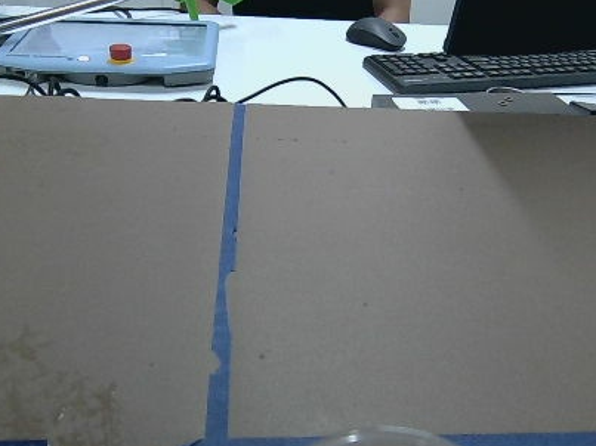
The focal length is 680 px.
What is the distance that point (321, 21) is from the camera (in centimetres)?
127.1

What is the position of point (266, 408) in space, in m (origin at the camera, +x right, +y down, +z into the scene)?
(-0.014, 0.087, 0.320)

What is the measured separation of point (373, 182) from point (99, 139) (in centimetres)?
22.4

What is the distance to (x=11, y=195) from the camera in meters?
0.473

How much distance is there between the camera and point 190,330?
1.195ft

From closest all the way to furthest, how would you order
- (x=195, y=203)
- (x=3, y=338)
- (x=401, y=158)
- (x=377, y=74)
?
1. (x=3, y=338)
2. (x=195, y=203)
3. (x=401, y=158)
4. (x=377, y=74)

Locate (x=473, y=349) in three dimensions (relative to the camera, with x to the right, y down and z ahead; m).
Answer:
(0.094, 0.068, 0.364)

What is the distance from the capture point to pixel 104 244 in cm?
42.9

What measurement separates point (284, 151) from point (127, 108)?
0.516ft

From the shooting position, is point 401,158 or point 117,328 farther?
point 401,158

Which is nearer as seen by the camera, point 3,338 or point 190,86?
point 3,338

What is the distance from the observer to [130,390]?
12.83 inches

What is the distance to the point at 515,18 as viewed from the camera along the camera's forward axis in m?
0.686

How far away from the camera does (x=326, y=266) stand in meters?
0.422

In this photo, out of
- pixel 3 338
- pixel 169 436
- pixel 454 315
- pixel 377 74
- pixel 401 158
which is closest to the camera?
pixel 169 436

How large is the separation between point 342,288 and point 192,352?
100 millimetres

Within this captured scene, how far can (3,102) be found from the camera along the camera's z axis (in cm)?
60.9

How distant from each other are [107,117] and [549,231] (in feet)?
1.227

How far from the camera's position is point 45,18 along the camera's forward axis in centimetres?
97.8

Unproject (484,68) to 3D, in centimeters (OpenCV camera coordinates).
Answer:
(28.4, -23.6, 103.3)

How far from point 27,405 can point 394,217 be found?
26.6 cm

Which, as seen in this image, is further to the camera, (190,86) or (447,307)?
(190,86)

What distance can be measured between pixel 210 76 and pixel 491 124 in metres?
0.454
